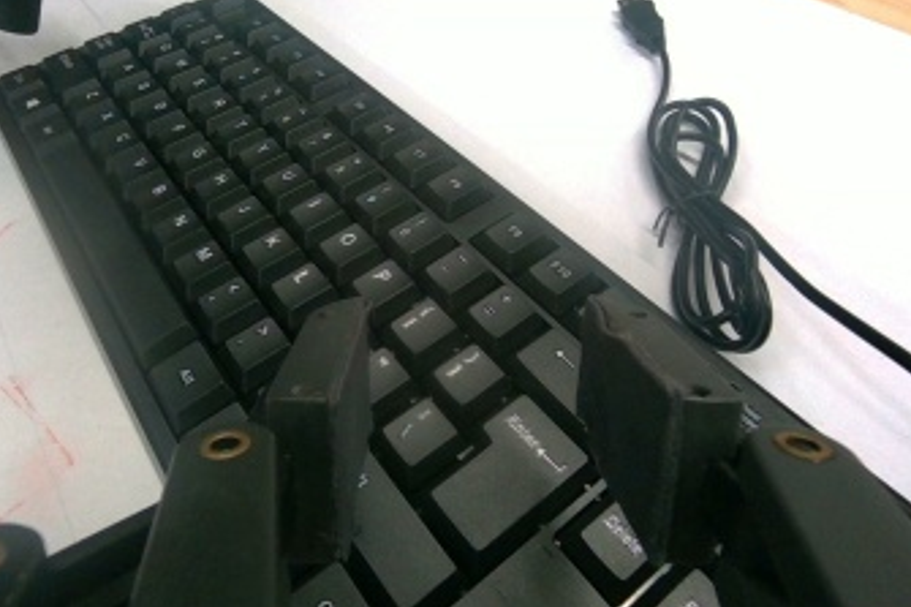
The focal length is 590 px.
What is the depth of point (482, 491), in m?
0.13
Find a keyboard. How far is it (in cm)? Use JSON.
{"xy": [248, 197], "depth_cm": 19.5}
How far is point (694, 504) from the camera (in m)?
0.07
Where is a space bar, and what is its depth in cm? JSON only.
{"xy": [159, 330], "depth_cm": 16.5}
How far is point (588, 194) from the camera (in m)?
0.22
